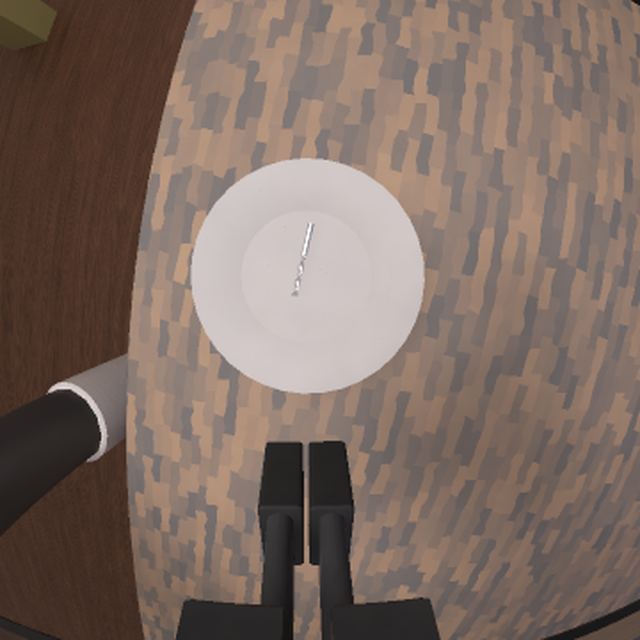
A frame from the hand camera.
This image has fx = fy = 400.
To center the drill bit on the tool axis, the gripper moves 0.1 inches left and 0.2 inches up.
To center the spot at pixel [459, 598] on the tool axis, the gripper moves 6.7 inches right and 13.8 inches down.
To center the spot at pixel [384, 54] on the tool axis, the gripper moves 2.7 inches right and 7.0 inches up.
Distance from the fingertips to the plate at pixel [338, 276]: 9.1 inches.
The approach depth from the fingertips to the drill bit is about 9.2 inches.
